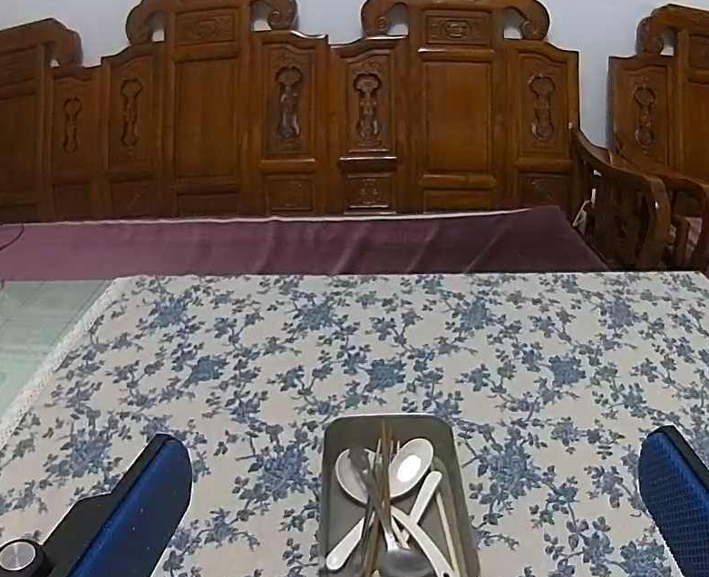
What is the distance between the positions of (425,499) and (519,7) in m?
1.362

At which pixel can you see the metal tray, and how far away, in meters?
[399, 524], 0.455 meters

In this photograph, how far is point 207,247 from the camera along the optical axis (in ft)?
4.374

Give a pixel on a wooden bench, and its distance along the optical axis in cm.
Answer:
[273,134], 149.9 cm

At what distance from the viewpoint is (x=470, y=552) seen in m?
0.415

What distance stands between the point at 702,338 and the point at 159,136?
145.3 centimetres

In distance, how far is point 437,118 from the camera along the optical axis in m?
1.462

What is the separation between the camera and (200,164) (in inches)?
60.18

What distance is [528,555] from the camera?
43.1cm

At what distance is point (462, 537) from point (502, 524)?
4.8cm

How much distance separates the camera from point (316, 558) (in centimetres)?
44.6

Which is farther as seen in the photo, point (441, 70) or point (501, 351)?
point (441, 70)

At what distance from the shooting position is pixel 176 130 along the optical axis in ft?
4.967

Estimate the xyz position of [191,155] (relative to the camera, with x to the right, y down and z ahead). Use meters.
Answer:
(-0.473, -0.376, 1.526)

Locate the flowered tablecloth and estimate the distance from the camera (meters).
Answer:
[507, 368], 0.680 meters

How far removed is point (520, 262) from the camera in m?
1.196

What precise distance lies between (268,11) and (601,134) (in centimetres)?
104.0

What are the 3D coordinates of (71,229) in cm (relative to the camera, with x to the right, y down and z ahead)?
(-84.2, -16.7, 149.3)

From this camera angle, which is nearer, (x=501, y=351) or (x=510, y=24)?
(x=501, y=351)

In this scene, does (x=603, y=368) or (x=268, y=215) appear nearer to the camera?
(x=603, y=368)
